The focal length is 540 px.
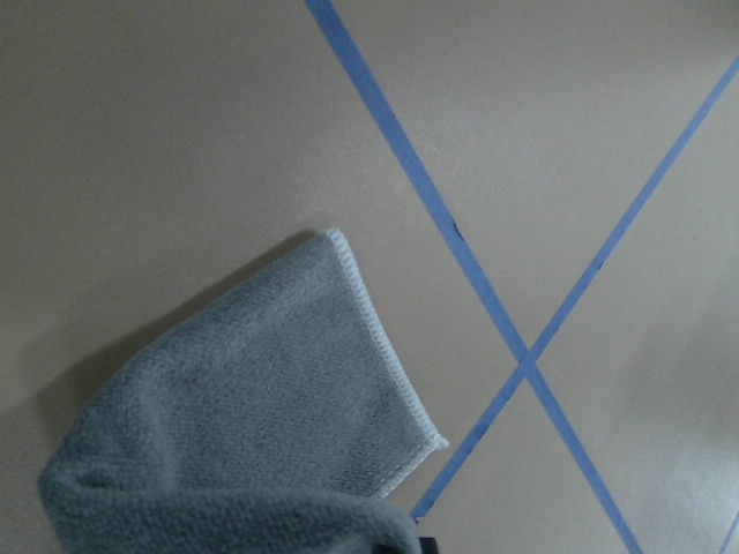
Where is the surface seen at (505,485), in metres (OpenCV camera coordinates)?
(0.080, 0.121, 0.316)

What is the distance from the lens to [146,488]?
176 mm

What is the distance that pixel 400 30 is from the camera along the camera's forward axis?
0.233 m

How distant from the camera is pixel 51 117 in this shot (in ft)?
0.538

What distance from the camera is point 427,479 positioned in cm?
27.6

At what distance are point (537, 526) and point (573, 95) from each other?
0.872ft

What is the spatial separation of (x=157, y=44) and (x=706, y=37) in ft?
1.258

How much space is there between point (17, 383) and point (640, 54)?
37.2cm

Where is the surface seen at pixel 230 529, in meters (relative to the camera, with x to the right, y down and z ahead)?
(-0.041, 0.073, 0.157)

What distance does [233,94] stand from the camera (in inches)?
7.68

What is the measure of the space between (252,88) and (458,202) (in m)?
0.115

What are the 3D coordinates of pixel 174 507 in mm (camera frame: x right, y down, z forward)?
(-57, 67, 158)

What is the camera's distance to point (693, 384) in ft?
1.456

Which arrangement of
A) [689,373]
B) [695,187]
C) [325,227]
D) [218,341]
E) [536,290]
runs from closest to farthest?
[218,341]
[325,227]
[536,290]
[695,187]
[689,373]

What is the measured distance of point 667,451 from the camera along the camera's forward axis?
43.4 centimetres

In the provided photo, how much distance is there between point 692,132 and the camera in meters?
0.387

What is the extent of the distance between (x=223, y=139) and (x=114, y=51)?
0.043 m

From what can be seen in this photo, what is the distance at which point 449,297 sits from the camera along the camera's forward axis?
0.270 m

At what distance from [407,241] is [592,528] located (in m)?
0.275

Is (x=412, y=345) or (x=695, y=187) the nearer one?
(x=412, y=345)

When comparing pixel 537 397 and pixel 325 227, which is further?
pixel 537 397

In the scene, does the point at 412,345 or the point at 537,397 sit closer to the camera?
the point at 412,345

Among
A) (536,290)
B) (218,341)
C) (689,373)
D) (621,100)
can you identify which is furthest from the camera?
(689,373)
